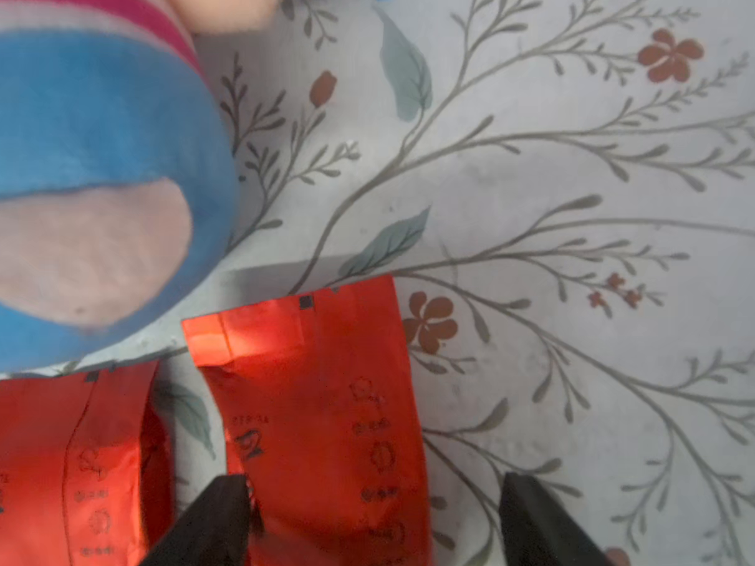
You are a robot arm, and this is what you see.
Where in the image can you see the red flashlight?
This image doesn't seem to have a red flashlight in it.
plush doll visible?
yes
